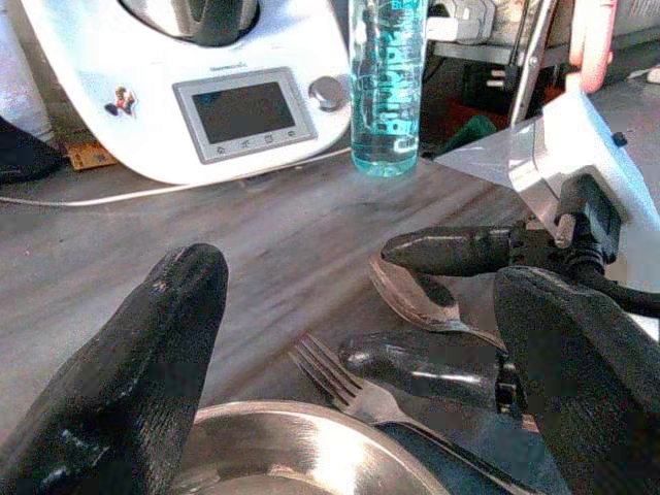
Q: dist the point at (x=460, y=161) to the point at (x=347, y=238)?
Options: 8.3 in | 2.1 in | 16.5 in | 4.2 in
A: 8.3 in
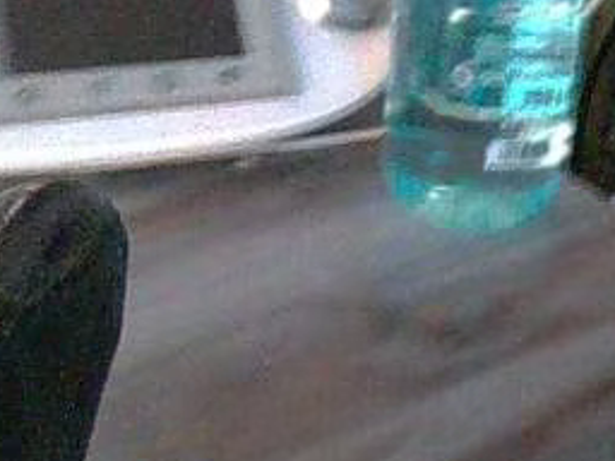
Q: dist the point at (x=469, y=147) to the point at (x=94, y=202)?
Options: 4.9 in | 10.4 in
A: 10.4 in
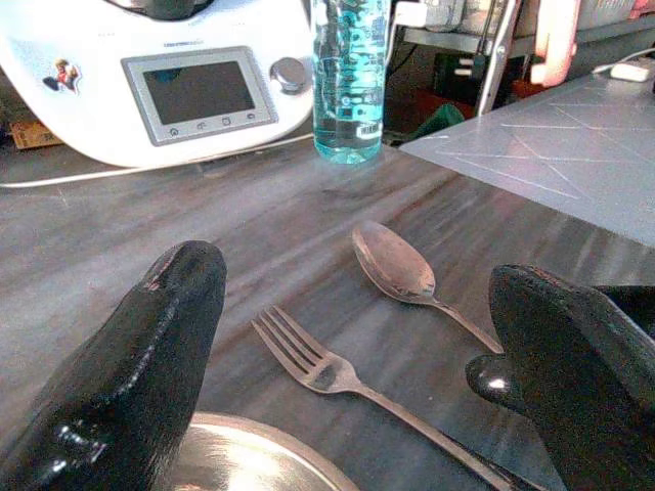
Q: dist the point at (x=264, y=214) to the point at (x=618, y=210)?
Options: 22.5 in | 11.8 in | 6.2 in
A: 11.8 in
